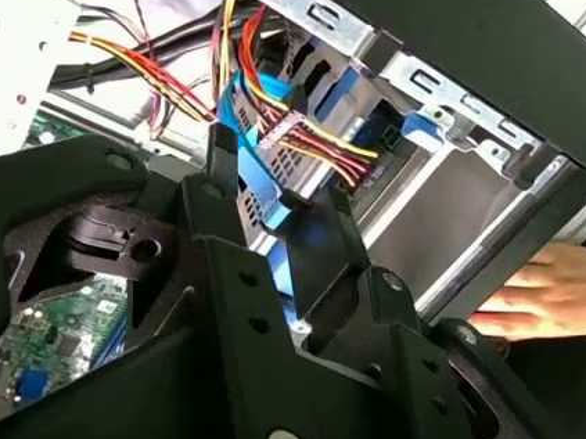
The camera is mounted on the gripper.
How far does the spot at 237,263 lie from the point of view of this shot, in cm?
9.2 centimetres
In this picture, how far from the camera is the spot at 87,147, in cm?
10.3 centimetres
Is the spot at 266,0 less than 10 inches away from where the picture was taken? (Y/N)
Y
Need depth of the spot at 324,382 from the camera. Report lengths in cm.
8.8 centimetres
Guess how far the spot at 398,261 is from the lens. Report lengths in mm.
329 millimetres
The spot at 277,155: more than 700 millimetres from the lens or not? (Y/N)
N
